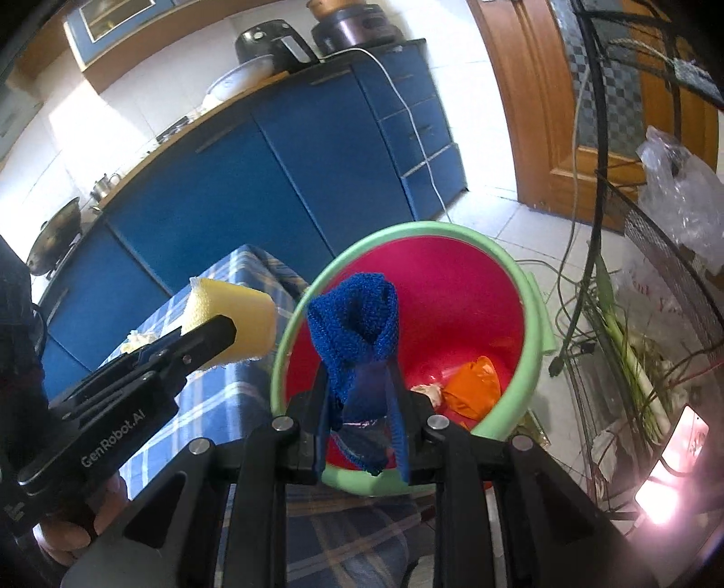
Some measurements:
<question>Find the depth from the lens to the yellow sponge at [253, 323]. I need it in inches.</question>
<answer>6.5</answer>
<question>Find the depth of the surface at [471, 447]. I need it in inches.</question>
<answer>2.5</answer>
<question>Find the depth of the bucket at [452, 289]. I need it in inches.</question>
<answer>12.0</answer>
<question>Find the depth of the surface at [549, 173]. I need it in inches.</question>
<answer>30.9</answer>
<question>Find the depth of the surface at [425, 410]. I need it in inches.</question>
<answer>3.3</answer>
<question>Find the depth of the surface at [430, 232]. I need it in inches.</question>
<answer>10.4</answer>
